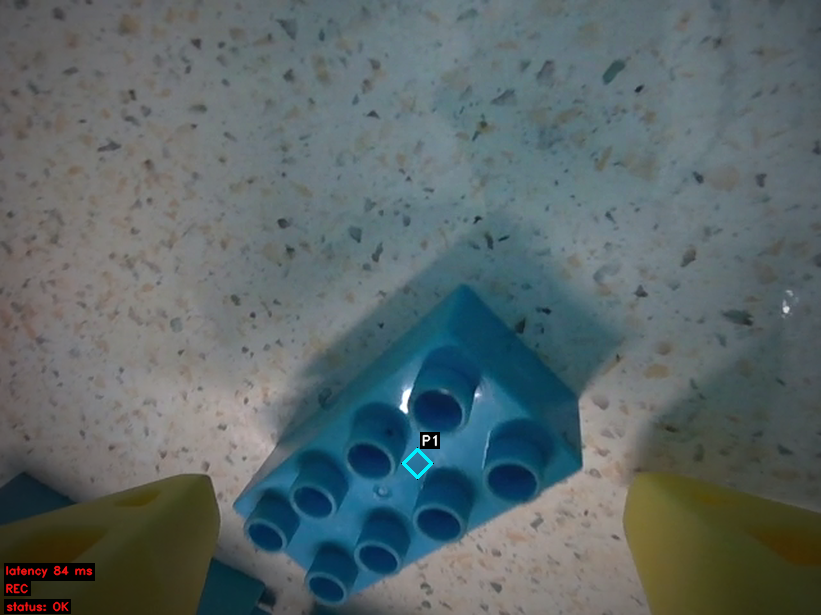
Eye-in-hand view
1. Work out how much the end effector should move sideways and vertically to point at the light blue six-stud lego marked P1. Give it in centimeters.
I'd say 0.1 cm to the left and 1.1 cm up.
